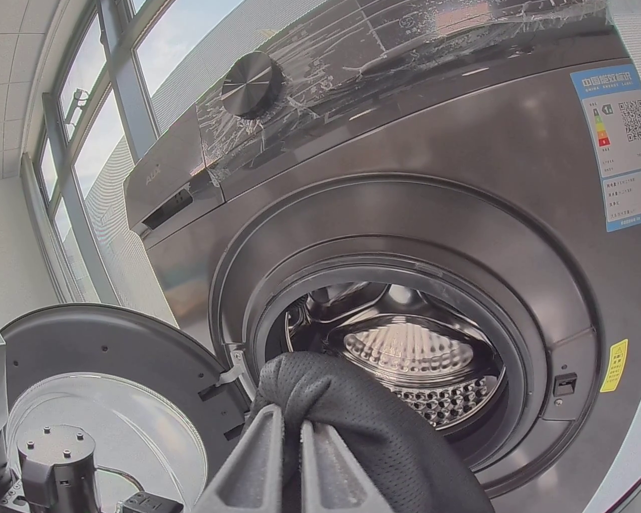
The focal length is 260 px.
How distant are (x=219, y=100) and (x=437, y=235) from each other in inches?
9.32

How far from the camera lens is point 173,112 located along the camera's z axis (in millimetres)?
1125

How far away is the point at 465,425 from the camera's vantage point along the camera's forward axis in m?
0.298

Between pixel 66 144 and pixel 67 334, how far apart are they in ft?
9.699

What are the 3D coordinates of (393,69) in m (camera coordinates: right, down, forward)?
(0.054, -0.130, 0.159)

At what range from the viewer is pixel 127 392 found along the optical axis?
0.828 ft

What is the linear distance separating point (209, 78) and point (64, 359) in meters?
1.247

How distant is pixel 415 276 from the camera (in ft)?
0.687

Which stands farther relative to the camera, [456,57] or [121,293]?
[121,293]

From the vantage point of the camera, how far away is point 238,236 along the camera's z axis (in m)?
0.268

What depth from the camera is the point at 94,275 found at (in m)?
1.891

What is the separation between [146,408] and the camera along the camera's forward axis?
263 millimetres

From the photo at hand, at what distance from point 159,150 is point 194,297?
0.670 ft

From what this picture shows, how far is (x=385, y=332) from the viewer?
57.9 cm

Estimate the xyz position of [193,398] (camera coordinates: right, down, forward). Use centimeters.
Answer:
(-16.6, 19.1, 29.3)

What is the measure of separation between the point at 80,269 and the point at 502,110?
3366 mm

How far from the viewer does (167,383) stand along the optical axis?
27.9cm

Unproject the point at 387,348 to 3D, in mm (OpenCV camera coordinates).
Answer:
(157, 211, 581)

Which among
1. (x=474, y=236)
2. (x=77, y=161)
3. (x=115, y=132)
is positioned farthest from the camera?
(x=77, y=161)

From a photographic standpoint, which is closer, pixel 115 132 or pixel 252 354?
pixel 252 354

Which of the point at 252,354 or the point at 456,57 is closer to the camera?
the point at 456,57

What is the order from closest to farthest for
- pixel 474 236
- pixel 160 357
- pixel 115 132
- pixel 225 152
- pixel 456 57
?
pixel 456 57
pixel 474 236
pixel 225 152
pixel 160 357
pixel 115 132

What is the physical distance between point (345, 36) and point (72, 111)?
102.87 inches
